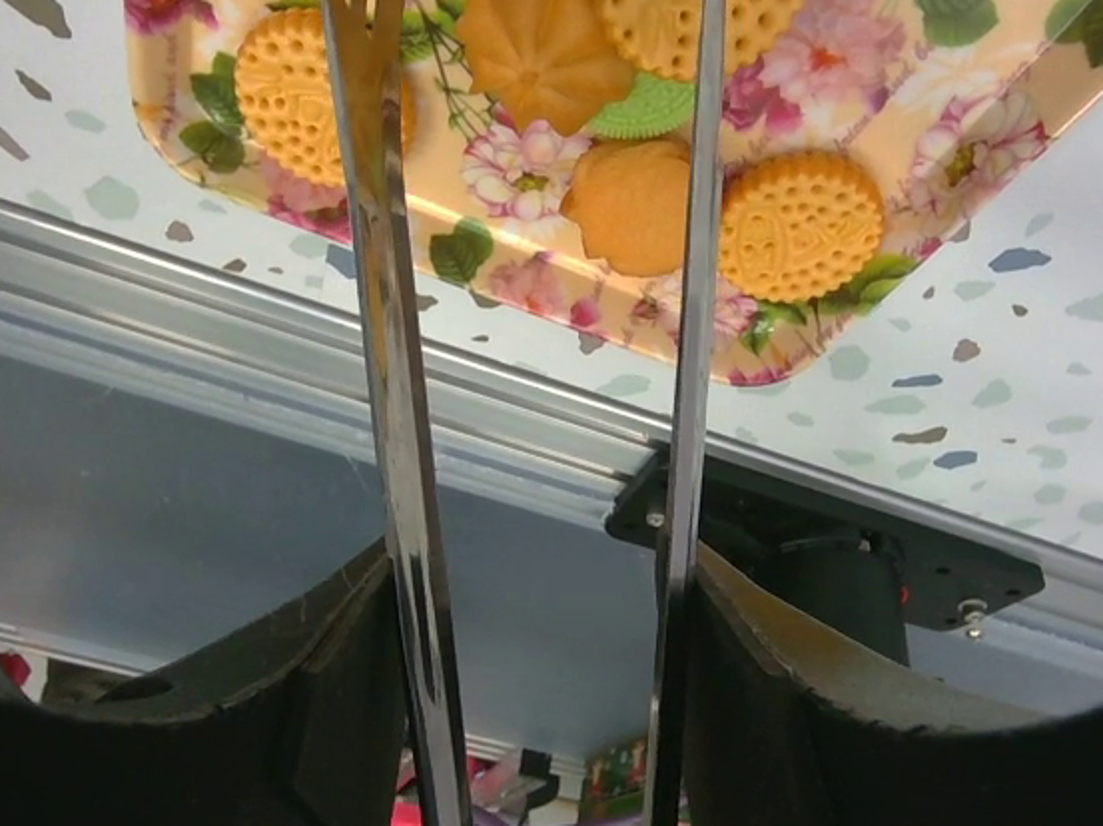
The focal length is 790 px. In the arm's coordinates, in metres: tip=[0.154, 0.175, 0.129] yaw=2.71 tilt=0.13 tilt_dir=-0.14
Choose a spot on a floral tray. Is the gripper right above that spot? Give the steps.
Floral tray: at (936, 66)
Spot straight below the gripper: (591, 205)
Gap right in the image ≈ 0.080 m
Gap up in the image ≈ 0.038 m
Image right, in the arm's axes = (cos(yaw), sin(yaw)) = (cos(2.71), sin(2.71)) = (-0.908, 0.418)
Image up, in the arm's axes = (-sin(yaw), cos(yaw)) = (-0.418, -0.908)
Move = gap right × image right + gap up × image up = 0.080 × (-0.908, 0.418) + 0.038 × (-0.418, -0.908) = (-0.089, -0.001) m
Target = tip + move = (0.154, 0.175) + (-0.089, -0.001) = (0.065, 0.174) m
Length of the move = √((-0.089)² + (-0.001)²) = 0.089 m
Lined up (within 0.02 m)? 0.089 ≥ 0.02, so no
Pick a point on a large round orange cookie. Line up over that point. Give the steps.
Large round orange cookie: at (802, 216)
Spot straight below the gripper: (591, 205)
Gap right in the image ≈ 0.057 m
Gap up in the image ≈ 0.000 m
Image right, in the arm's axes = (cos(yaw), sin(yaw)) = (cos(2.71), sin(2.71)) = (-0.908, 0.418)
Image up, in the arm's axes = (-sin(yaw), cos(yaw)) = (-0.418, -0.908)
Move = gap right × image right + gap up × image up = 0.057 × (-0.908, 0.418) + 0.000 × (-0.418, -0.908) = (-0.052, 0.024) m
Target = tip + move = (0.154, 0.175) + (-0.052, 0.024) = (0.102, 0.199) m
Length of the move = √((-0.052)² + 0.024²) = 0.057 m
Lined up before moving (within 0.02 m)? 0.057 ≥ 0.02, so no
